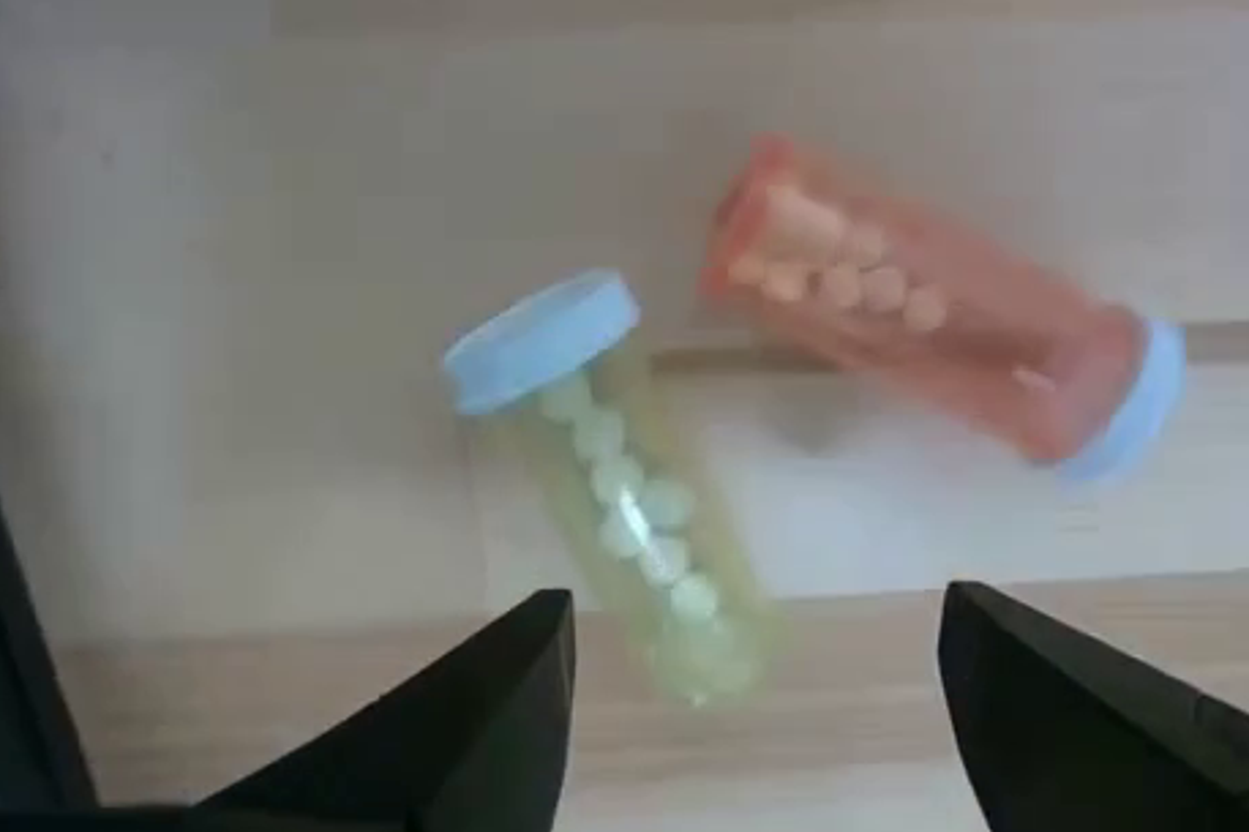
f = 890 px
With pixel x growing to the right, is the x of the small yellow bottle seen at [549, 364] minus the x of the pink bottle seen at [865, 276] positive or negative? Negative
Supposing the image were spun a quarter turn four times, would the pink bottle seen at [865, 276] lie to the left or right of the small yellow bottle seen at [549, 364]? Right
